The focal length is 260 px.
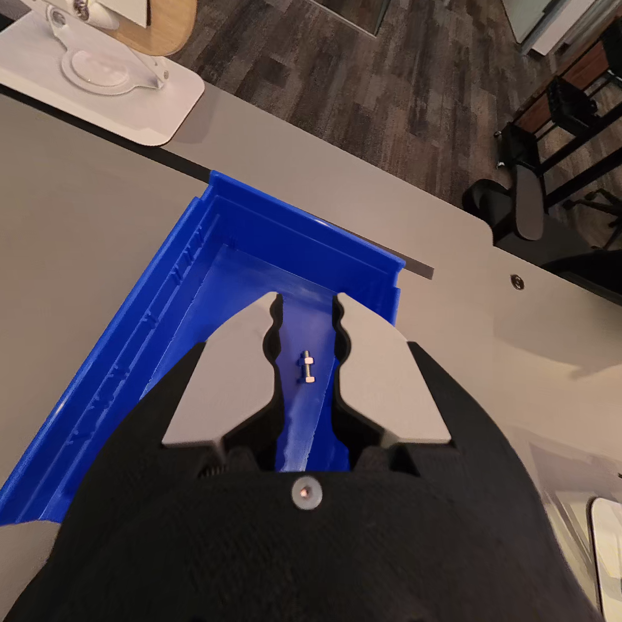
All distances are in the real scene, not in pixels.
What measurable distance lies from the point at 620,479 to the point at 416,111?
2165 mm

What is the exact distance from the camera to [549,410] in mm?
447

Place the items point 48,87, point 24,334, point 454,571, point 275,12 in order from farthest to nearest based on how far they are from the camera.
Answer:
point 275,12
point 48,87
point 24,334
point 454,571

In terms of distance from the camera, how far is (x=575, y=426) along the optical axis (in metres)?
0.452

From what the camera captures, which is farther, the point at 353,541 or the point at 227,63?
the point at 227,63

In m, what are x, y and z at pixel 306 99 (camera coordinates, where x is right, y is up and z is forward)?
(-0.024, 1.241, 1.532)

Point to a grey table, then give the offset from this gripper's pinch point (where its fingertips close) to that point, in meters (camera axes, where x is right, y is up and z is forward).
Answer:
(84,201), offset (-0.258, 0.119, 0.154)

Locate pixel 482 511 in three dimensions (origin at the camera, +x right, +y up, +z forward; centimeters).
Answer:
(3.4, -3.9, 5.1)

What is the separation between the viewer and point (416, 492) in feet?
0.165

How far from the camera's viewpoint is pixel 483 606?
0.038 meters

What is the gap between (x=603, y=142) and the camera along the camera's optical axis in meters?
2.548

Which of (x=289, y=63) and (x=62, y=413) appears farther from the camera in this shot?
(x=289, y=63)

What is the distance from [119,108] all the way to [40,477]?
42.2 cm

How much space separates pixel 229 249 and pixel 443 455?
1.057ft

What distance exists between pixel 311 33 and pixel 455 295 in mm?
2275

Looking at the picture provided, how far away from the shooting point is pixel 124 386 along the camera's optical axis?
0.219m

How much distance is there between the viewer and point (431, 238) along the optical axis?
449 mm

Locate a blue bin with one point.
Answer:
[296,235]

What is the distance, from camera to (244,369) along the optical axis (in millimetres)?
84
